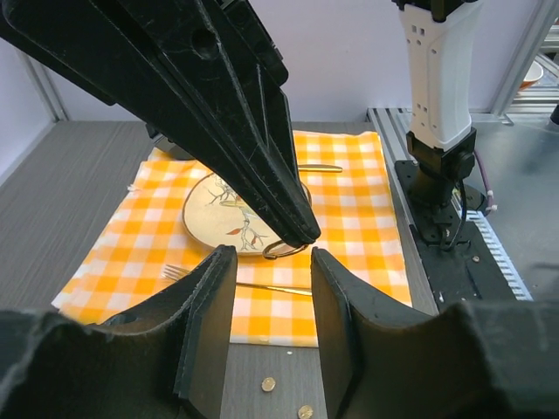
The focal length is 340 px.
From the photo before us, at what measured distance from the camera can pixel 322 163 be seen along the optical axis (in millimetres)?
644

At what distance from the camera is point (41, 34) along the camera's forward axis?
0.098 metres

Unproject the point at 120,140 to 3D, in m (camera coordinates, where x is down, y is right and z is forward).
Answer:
(-0.145, -0.330, 0.703)

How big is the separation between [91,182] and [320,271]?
0.611 meters

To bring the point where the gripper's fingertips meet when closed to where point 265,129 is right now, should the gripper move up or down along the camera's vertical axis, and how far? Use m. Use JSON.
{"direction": "up", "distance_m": 0.051}

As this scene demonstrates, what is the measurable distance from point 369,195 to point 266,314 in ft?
0.899

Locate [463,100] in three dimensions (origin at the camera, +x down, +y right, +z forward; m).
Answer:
(-0.131, 0.217, 0.403)

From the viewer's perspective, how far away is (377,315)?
7.4 cm

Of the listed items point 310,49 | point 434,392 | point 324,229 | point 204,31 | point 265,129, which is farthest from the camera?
point 310,49

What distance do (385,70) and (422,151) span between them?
337 millimetres

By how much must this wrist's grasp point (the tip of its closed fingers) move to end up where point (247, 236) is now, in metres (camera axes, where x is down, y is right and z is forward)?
(0.018, -0.045, 0.356)

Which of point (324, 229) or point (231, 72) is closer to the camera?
point (231, 72)

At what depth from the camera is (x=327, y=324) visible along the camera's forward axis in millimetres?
100

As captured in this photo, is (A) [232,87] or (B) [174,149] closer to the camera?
(A) [232,87]

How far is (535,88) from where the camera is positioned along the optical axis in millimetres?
869

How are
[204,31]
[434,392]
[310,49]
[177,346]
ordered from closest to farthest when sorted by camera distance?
[434,392], [177,346], [204,31], [310,49]

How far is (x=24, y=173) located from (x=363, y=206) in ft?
2.030

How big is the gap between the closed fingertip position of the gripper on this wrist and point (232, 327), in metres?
0.292

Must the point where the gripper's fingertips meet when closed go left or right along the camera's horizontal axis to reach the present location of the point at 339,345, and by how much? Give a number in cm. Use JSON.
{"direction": "right", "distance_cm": 1.8}

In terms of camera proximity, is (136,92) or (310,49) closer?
(136,92)

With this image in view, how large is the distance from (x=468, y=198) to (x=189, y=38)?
588 mm

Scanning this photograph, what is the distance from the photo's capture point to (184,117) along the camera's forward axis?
11.8 cm

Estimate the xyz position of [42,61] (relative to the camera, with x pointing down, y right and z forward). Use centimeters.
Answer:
(-5.1, -8.1, 11.5)

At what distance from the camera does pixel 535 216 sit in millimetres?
551

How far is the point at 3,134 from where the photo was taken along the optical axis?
2.141ft

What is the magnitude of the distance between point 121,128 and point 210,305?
753 millimetres

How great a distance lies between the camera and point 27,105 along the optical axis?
71.3 cm
